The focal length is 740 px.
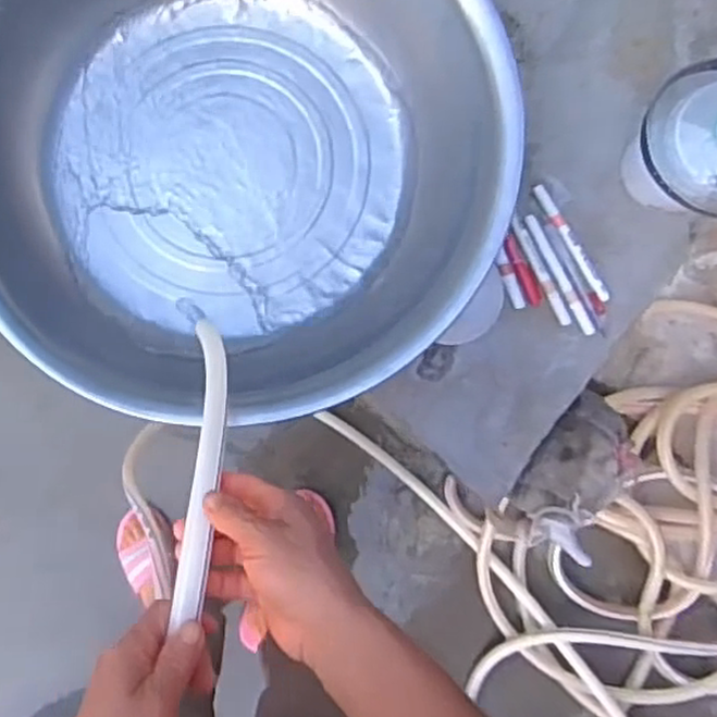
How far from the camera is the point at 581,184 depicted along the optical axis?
33.29 inches

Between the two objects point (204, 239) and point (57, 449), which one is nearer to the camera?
point (204, 239)

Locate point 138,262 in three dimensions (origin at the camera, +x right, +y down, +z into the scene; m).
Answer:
(-0.243, -0.107, 0.787)

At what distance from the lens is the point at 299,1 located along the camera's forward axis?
798mm

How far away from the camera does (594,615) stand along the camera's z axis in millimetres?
1238

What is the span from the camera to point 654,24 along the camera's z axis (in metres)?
0.863

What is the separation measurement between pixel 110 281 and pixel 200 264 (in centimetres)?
10.2

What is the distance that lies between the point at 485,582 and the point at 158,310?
2.327 feet

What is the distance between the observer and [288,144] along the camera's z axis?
2.654ft

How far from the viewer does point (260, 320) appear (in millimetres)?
807

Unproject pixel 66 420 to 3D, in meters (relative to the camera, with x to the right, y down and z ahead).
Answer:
(-0.552, 0.117, 1.354)

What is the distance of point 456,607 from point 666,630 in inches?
10.90

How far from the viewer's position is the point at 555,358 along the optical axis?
0.850m

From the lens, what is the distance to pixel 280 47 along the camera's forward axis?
2.642 ft

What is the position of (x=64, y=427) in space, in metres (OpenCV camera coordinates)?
(-0.557, 0.130, 1.356)

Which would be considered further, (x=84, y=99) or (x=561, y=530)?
(x=561, y=530)

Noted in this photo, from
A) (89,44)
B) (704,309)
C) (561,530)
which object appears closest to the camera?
(89,44)

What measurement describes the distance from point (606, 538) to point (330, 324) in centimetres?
65.6

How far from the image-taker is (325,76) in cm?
81.3

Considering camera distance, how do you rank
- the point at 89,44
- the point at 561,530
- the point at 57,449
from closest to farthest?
the point at 89,44 < the point at 561,530 < the point at 57,449

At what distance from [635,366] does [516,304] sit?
17.42 inches

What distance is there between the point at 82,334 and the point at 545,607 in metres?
0.845

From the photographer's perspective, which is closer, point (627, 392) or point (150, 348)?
point (150, 348)
